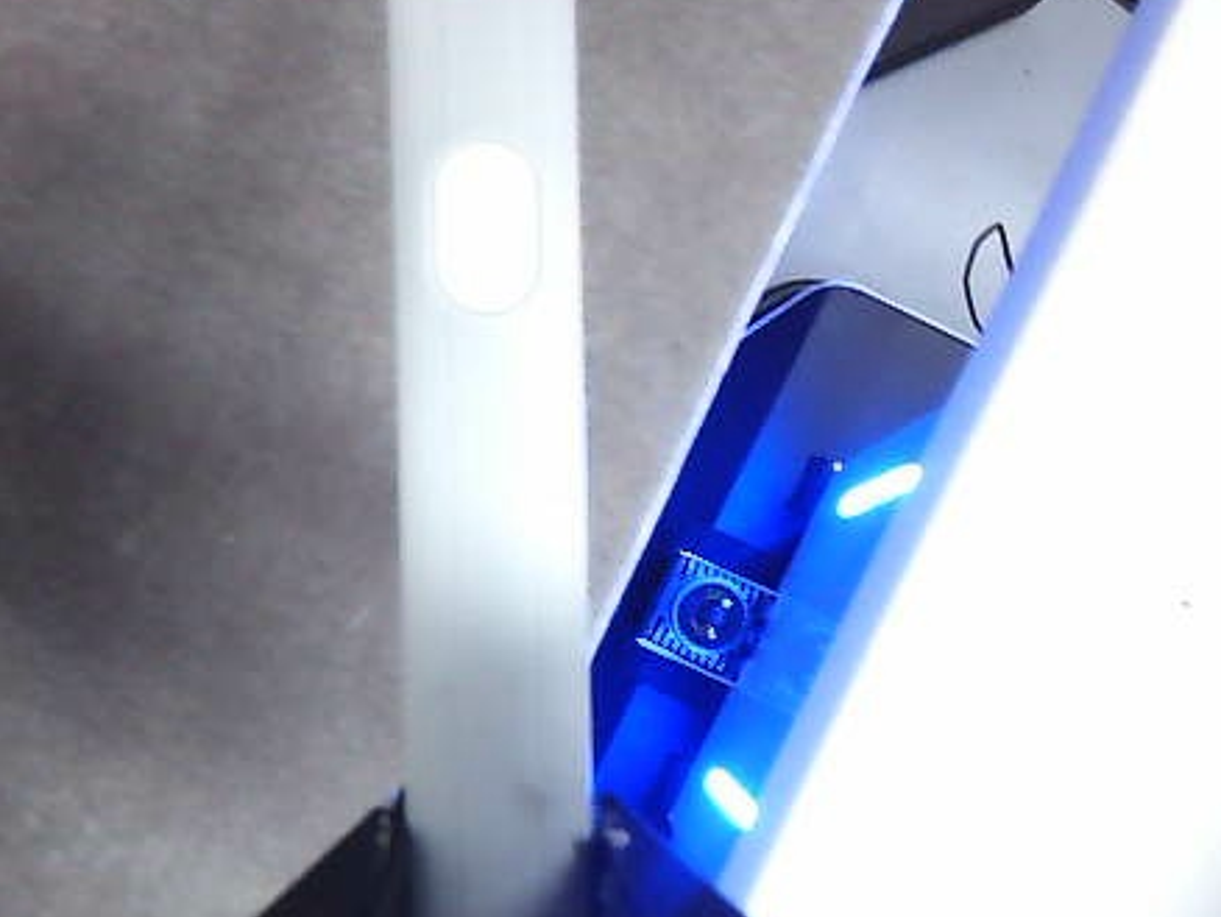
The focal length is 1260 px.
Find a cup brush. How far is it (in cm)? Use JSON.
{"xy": [483, 475], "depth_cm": 11.6}
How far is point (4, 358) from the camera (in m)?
0.238
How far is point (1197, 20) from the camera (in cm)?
25.9
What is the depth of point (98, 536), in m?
0.240
